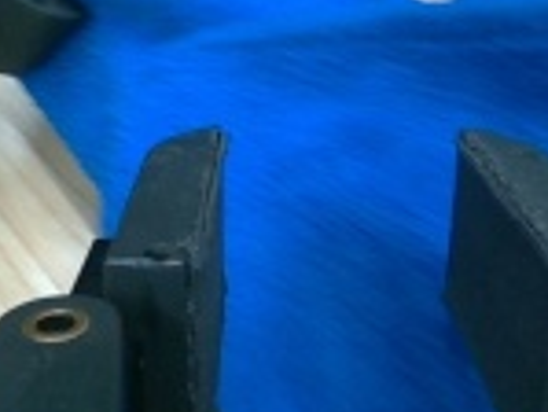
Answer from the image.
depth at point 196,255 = 3 in
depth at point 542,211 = 3 in
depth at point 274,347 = 6 in
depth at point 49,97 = 7 in
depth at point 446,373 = 6 in
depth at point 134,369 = 3 in
